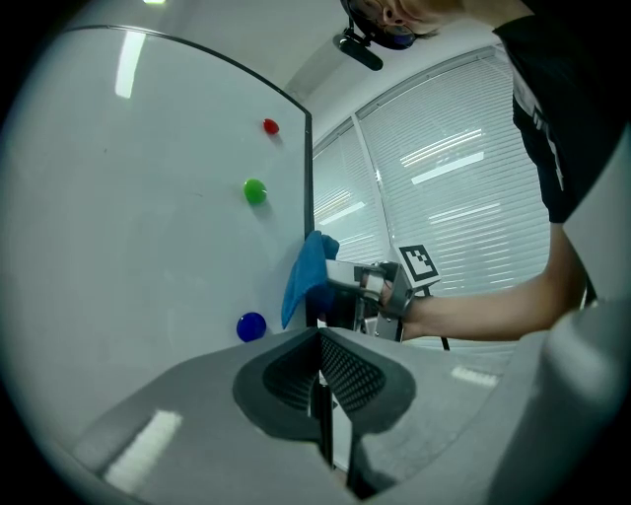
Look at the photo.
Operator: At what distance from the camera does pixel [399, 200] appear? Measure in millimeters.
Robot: roughly 578 mm
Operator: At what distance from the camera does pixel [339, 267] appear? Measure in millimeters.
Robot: roughly 174 mm
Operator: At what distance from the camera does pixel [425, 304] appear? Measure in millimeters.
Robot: roughly 173 mm
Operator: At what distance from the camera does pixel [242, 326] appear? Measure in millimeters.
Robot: roughly 116 mm
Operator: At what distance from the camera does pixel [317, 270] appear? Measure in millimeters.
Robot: roughly 156 mm
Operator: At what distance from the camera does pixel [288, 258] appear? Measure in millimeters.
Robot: roughly 177 mm
